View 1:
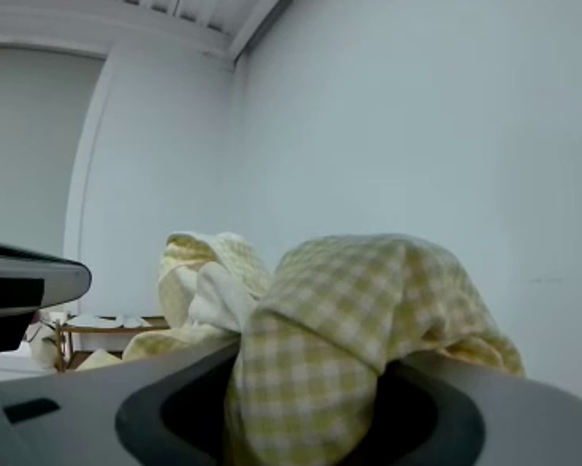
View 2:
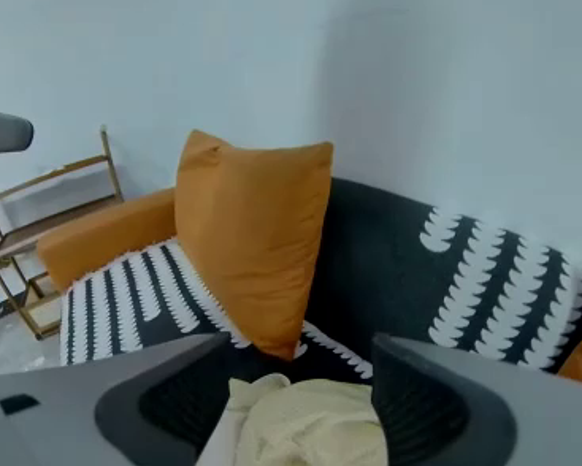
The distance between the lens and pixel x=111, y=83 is 3 feet.
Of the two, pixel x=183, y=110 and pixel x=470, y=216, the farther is pixel x=183, y=110.
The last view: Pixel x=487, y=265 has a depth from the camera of 1 foot.
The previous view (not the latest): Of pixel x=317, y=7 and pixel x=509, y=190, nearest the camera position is pixel x=509, y=190.
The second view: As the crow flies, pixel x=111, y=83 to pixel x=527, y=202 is 6 feet.
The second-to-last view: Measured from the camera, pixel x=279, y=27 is 4 feet away.
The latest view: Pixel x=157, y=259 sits 2 feet from the camera.
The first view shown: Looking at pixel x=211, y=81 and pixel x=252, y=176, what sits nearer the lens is pixel x=252, y=176.
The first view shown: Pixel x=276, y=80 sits 4 feet from the camera.
